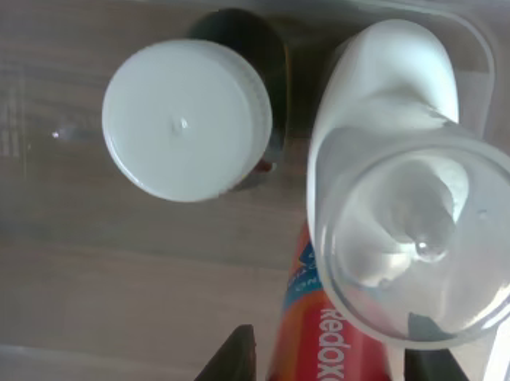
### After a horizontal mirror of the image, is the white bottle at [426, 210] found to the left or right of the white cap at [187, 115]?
left

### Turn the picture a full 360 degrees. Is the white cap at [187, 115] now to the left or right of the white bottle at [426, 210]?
left

